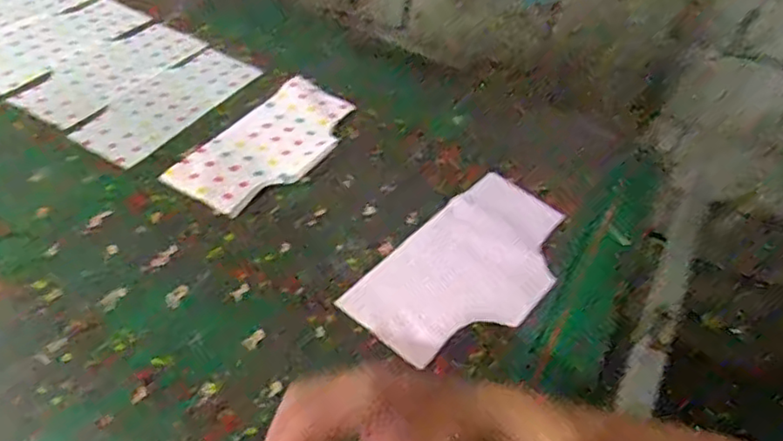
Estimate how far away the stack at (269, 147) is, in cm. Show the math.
Opposite edges: (196, 199), (337, 97)
True size ~ 23.5 cm
Size in pixels = sqrt((337 - 196)**2 + (199 - 97)**2) = 174 px
Focal length ~ 630 px
Depth = focal length * true size / size in pixels = 630 * 23.5 / 174 = 85.1 cm
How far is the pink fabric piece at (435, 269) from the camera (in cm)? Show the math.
Opposite edges: (389, 348), (551, 207)
True size ~ 25.2 cm
Size in pixels = sqrt((551 - 389)**2 + (348 - 207)**2) = 215 px
Depth = focal length * true size / size in pixels = 630 * 25.2 / 215 = 73.8 cm
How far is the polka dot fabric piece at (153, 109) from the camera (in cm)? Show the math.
Opposite edges: (68, 137), (261, 71)
True size ~ 29.5 cm
Size in pixels = sqrt((261 - 68)**2 + (137 - 71)**2) = 204 px
Depth = focal length * true size / size in pixels = 630 * 29.5 / 204 = 91.1 cm
